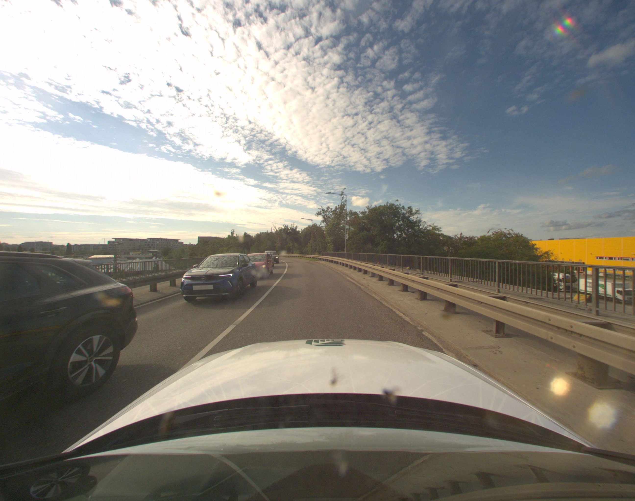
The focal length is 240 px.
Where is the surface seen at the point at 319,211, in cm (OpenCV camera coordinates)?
(-42, -694, 4415)

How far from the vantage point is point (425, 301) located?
6150 mm

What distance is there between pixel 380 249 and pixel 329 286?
20.0m

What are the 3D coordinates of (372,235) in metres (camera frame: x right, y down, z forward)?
(7.28, -1.98, 34.29)

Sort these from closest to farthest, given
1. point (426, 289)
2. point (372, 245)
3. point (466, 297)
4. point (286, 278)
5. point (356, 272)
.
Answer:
point (466, 297) → point (426, 289) → point (286, 278) → point (356, 272) → point (372, 245)

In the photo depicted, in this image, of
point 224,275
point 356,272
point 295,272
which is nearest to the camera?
point 224,275

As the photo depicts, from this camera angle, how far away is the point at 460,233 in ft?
125

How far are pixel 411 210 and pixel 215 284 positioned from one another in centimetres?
2981

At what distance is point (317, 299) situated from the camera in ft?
23.9

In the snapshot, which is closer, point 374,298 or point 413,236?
point 374,298

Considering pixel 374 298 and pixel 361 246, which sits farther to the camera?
pixel 361 246

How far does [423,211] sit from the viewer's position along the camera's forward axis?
32361 millimetres

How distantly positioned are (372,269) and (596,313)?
672 cm

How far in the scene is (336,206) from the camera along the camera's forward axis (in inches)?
1495

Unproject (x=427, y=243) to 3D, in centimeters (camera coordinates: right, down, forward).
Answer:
(1358, -74, 3059)

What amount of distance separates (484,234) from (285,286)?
1401 inches

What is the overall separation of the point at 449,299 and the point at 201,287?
609 cm

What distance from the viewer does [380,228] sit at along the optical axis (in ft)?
100

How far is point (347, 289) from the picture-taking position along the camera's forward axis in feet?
29.5

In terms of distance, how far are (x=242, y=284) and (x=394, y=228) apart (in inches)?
1019

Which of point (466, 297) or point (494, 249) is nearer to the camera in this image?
point (466, 297)

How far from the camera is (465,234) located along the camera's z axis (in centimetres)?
3812

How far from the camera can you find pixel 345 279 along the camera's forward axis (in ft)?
38.1
